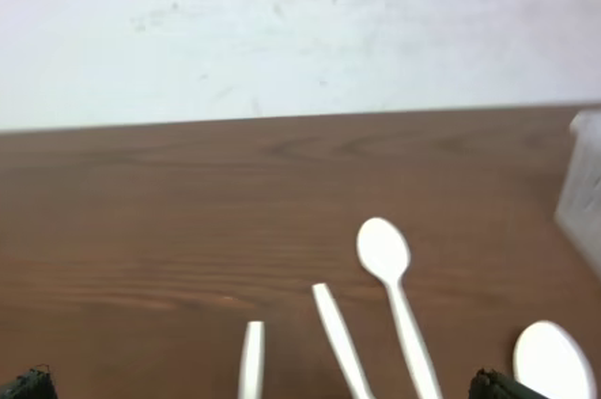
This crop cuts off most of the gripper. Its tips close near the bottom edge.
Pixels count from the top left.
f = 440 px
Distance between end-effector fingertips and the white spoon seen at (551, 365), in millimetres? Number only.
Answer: 247
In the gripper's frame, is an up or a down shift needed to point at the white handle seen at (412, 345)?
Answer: down
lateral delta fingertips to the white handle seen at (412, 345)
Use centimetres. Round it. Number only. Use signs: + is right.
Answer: 10
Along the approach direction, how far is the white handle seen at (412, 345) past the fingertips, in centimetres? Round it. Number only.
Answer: 16
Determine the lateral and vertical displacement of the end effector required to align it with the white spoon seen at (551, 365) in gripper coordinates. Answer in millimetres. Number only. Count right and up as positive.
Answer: (176, -111)
